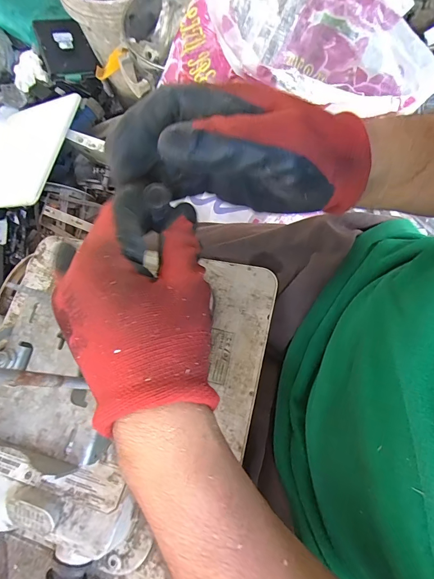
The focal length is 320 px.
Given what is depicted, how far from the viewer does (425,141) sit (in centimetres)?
22.5

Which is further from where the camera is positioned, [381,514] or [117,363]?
[381,514]

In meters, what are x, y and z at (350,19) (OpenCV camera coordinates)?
(0.189, -0.381, 0.454)

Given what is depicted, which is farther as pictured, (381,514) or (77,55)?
(77,55)

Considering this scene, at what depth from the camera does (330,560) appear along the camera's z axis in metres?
0.268

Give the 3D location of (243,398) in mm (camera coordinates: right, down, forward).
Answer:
(25, 104, 304)

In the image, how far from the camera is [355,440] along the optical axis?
22.6 centimetres

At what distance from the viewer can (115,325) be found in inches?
5.94

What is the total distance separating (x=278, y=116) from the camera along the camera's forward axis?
6.84 inches

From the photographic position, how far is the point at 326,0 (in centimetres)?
44.0

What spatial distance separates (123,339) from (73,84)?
1.010 metres

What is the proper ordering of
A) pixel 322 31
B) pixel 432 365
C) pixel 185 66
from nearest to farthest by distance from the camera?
pixel 432 365 < pixel 185 66 < pixel 322 31

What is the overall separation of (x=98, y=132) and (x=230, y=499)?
1034mm

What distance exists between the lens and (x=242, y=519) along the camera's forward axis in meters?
0.151

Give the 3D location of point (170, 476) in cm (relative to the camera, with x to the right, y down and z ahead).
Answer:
(-2.1, 8.5, 14.7)

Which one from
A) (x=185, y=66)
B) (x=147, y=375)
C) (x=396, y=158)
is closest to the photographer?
(x=147, y=375)

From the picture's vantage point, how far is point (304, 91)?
1.238ft

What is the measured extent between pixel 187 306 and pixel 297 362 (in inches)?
8.13

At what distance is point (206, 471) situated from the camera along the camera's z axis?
15.2 cm

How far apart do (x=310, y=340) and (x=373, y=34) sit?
45.0 cm

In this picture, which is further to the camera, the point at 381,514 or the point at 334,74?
the point at 334,74

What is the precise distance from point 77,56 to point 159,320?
1.028 m

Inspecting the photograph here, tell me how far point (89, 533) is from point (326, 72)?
2.161 ft
